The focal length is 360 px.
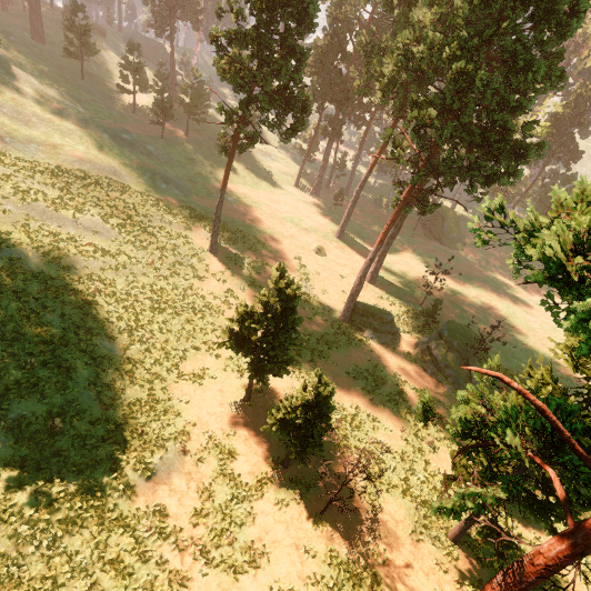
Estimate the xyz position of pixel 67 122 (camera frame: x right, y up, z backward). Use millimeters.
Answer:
(-23959, 18062, -37306)

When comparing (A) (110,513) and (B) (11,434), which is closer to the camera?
(A) (110,513)

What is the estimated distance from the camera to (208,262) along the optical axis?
32057 mm

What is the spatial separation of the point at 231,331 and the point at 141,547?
9.78 metres

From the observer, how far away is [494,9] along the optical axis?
1991 cm

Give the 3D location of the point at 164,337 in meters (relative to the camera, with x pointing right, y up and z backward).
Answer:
(-8.62, -2.78, -23.19)

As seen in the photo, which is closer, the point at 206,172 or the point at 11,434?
the point at 11,434

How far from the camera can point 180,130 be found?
53.9 m

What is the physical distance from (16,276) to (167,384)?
1084 cm

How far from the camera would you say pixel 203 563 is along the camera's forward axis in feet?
43.4

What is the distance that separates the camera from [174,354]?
2251 cm

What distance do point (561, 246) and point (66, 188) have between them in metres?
34.1

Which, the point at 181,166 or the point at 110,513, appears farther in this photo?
the point at 181,166

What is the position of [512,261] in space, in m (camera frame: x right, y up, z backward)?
(4.27, 0.66, -7.12)

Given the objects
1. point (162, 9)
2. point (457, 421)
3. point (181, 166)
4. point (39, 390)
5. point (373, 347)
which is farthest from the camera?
point (162, 9)

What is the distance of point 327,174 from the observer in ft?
241

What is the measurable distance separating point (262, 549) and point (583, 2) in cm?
3124

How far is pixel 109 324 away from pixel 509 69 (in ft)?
92.4

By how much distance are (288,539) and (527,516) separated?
618 inches

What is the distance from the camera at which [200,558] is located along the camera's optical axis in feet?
43.8

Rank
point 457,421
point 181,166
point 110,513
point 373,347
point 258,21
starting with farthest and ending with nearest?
point 181,166 → point 373,347 → point 258,21 → point 110,513 → point 457,421

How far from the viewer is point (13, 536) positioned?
11533 mm

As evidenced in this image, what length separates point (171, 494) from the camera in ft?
49.3
